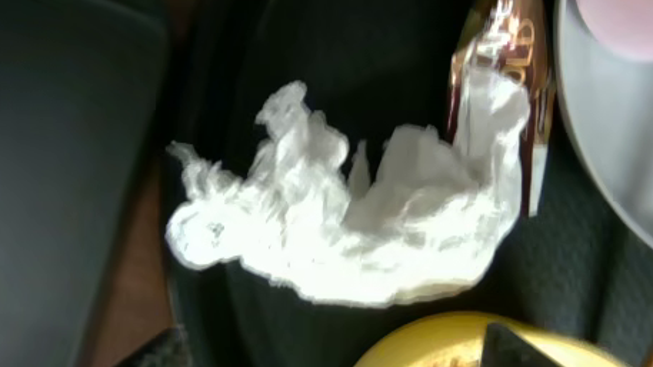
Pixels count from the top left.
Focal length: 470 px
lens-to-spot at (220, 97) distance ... 159 millimeters.
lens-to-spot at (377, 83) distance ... 168 millimeters.
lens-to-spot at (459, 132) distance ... 149 millimeters.
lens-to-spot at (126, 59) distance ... 163 millimeters.
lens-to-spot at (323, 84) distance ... 167 millimeters.
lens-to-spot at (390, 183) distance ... 147 millimeters.
